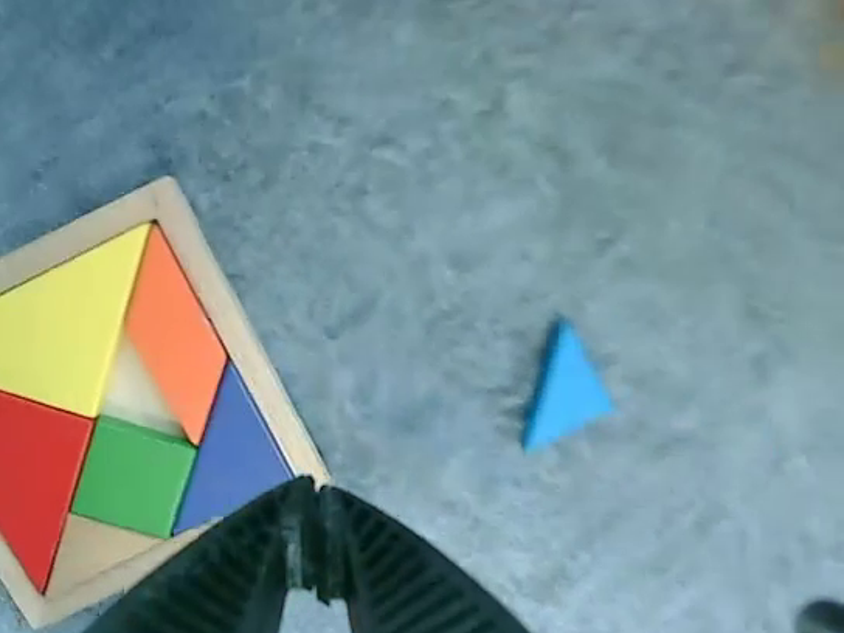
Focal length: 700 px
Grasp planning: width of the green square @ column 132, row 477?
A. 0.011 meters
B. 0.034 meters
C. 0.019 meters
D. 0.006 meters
B. 0.034 meters
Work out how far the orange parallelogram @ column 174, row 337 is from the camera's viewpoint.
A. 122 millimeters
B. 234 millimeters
B. 234 millimeters
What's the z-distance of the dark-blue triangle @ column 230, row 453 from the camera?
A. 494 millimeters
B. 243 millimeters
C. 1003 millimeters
B. 243 millimeters
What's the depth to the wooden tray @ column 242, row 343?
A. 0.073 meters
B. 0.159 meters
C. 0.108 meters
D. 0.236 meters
D. 0.236 meters
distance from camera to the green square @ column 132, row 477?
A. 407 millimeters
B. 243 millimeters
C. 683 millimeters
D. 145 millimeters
B. 243 millimeters
